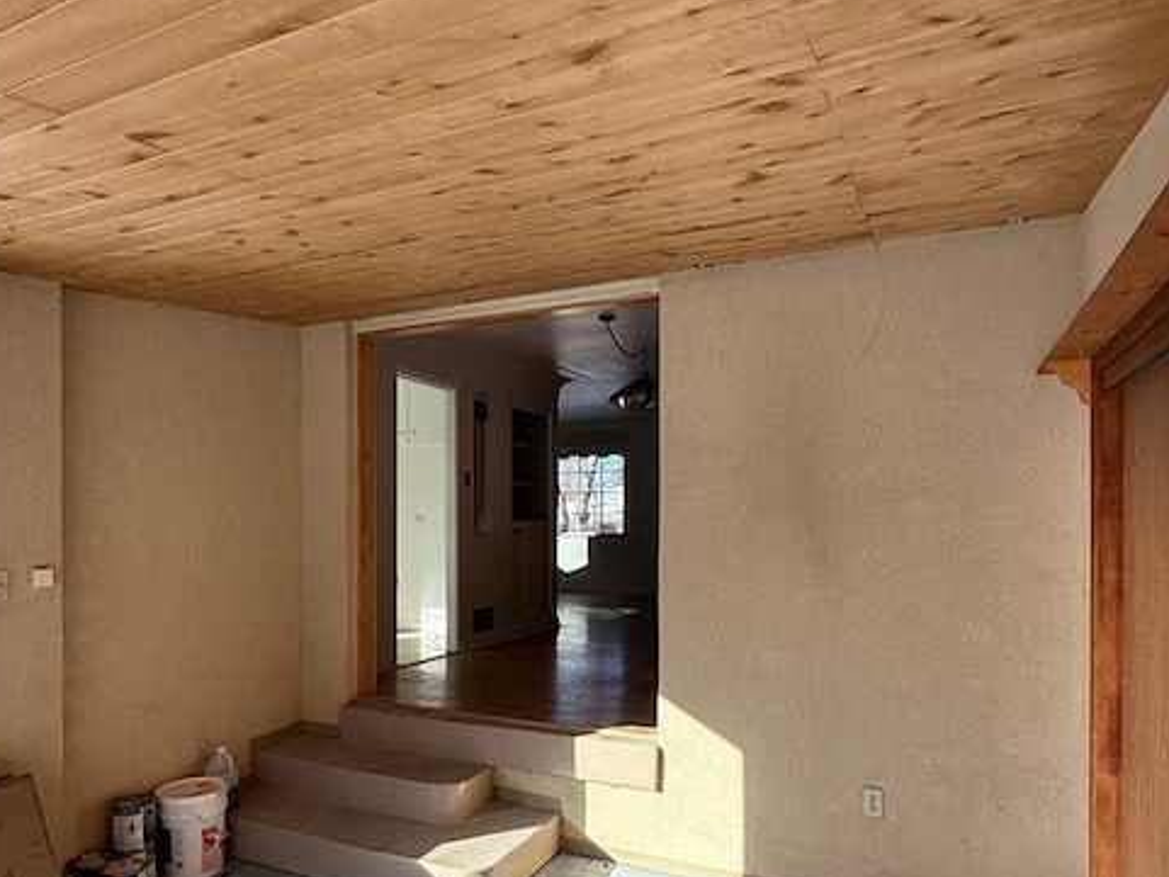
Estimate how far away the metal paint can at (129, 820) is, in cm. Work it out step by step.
Opposite edges: (132, 794), (132, 856)
Actual span: about 25.4 cm
Span in pixels = 856 - 794 = 62 px
Focal length: about 840 px
Distance from the camera = focal length * actual span / span in pixels = 840 * 25.4 / 62 = 344.1 cm
